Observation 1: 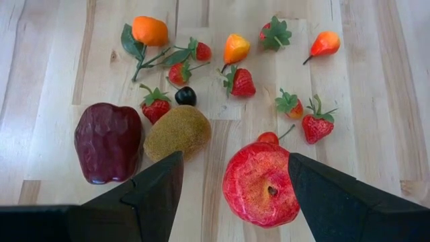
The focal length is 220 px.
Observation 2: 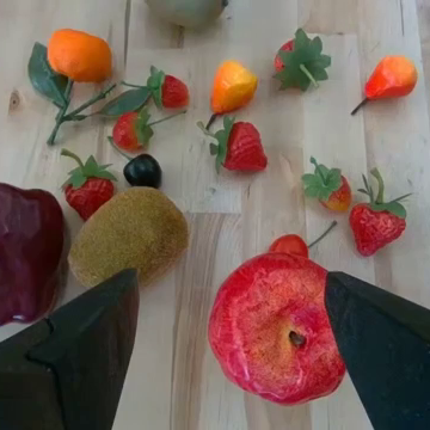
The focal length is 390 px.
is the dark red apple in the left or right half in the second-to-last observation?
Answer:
left
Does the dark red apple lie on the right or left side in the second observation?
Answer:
left
